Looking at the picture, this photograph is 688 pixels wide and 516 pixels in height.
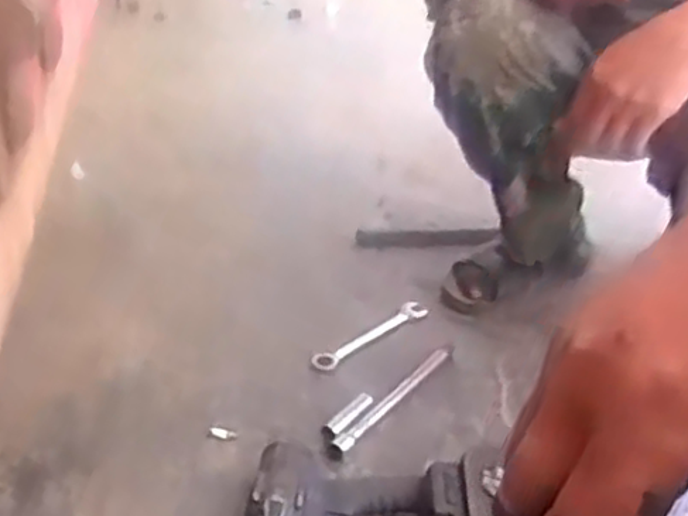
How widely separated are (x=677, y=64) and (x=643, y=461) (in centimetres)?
67.1

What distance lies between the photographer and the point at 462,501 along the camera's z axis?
2.654 feet

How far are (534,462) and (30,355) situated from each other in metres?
0.893

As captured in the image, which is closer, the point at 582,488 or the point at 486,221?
the point at 582,488

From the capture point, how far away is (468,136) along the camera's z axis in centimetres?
104.2

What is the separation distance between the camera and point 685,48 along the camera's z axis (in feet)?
2.790

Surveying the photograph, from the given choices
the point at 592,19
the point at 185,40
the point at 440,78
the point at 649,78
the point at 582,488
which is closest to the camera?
the point at 582,488

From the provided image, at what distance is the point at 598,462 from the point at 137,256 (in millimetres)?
1047

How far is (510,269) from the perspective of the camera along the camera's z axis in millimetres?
1218

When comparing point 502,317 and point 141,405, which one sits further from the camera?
point 502,317

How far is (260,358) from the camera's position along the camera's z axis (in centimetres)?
102.9

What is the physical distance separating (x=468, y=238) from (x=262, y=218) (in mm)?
305

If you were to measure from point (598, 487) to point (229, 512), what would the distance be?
2.160 ft

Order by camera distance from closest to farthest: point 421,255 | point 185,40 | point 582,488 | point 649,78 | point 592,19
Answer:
point 582,488
point 649,78
point 592,19
point 421,255
point 185,40

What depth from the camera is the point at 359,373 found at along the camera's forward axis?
1.062 m

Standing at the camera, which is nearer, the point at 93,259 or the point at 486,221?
the point at 93,259

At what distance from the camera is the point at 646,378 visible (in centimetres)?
25.9

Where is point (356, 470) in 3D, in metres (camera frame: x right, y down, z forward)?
(0.013, 0.227, 0.937)

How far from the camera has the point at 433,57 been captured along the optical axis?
996 millimetres

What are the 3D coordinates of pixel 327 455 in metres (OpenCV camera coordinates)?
(-0.019, 0.214, 0.942)

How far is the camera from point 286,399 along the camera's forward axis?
39.49 inches

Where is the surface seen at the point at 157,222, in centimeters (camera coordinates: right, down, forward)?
(-28.2, -5.4, 130.6)

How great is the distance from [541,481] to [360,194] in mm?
1167
